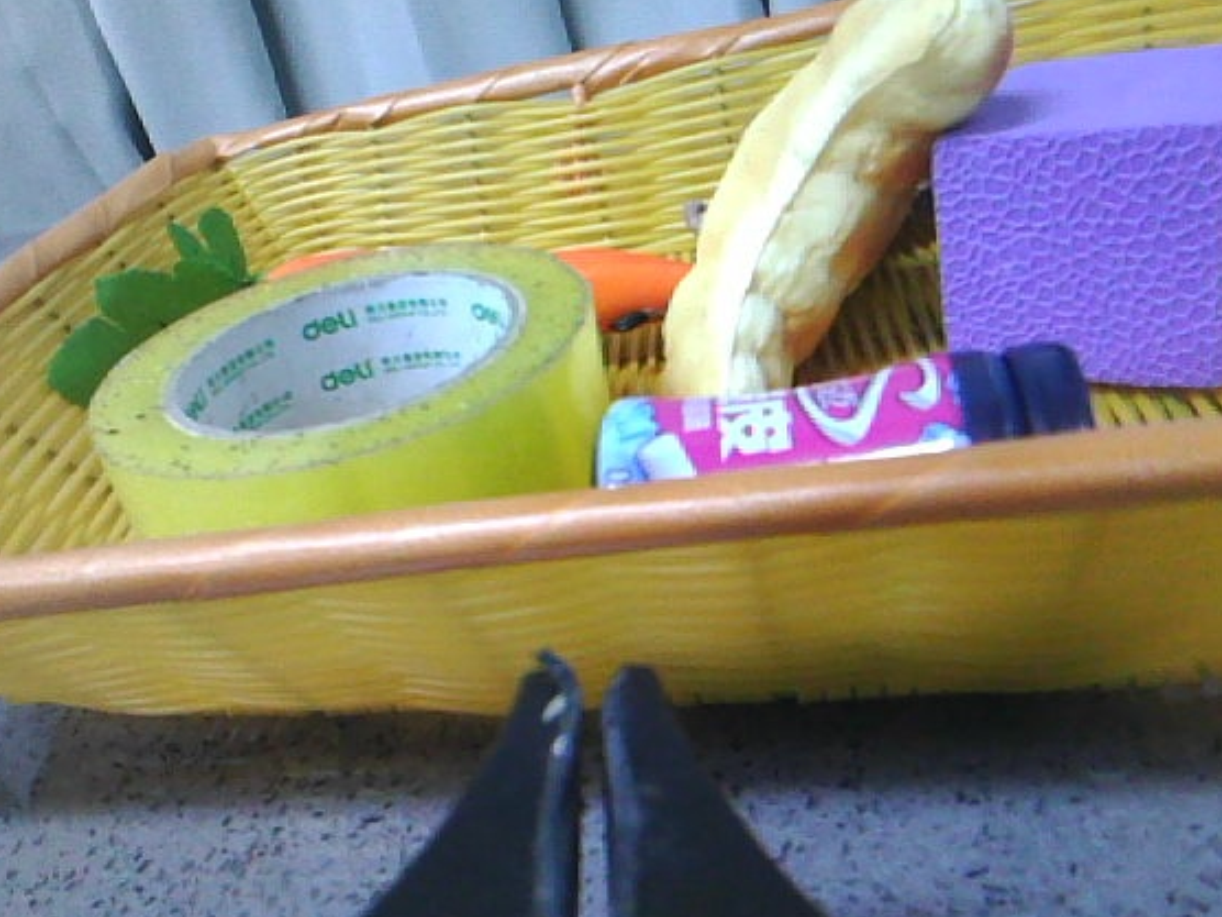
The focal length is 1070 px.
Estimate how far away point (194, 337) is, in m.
0.261
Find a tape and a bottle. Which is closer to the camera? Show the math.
Tape: pixel (282, 407), depth ≈ 27.6 cm
Bottle: pixel (935, 403), depth ≈ 17.3 cm
Compare the depths: 17.3 < 27.6
Closer: bottle
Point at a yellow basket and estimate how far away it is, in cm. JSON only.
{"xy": [1102, 557], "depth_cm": 13.6}
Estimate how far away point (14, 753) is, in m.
0.232
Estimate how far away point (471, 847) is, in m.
0.079
